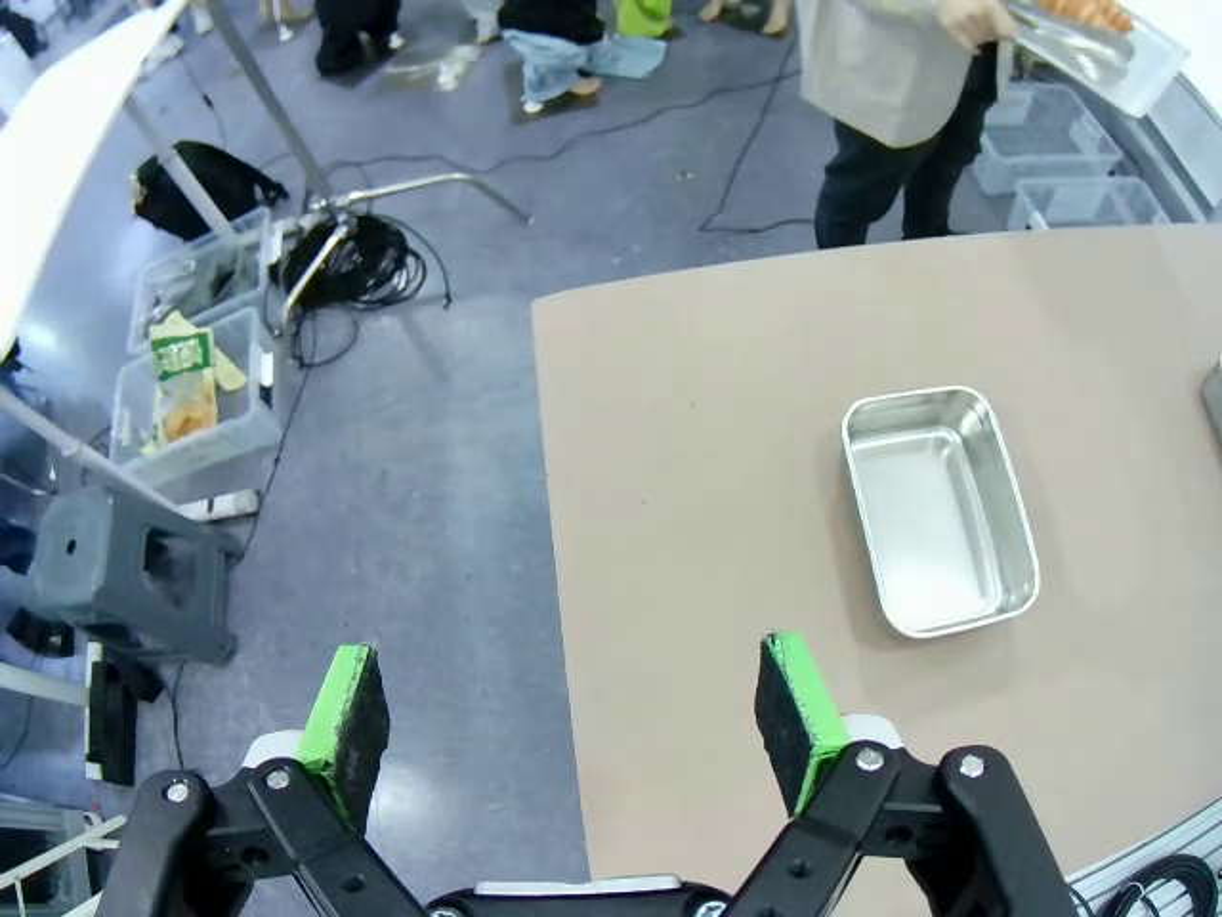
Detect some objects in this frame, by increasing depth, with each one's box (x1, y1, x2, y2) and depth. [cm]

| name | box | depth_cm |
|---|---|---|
| silver metal tray | [842, 386, 1039, 638] | 50.7 |
| gray plastic stool | [27, 485, 241, 665] | 126.1 |
| clear plastic bin | [1008, 178, 1170, 231] | 149.4 |
| white power strip | [179, 489, 260, 522] | 163.5 |
| clear plastic bin | [109, 308, 284, 487] | 164.3 |
| green snack bag | [151, 329, 218, 443] | 170.7 |
| clear plastic bin | [972, 84, 1121, 195] | 171.2 |
| clear plastic bin | [128, 208, 273, 355] | 181.3 |
| black cable coil | [279, 214, 453, 367] | 186.8 |
| black backpack | [134, 141, 288, 241] | 188.2 |

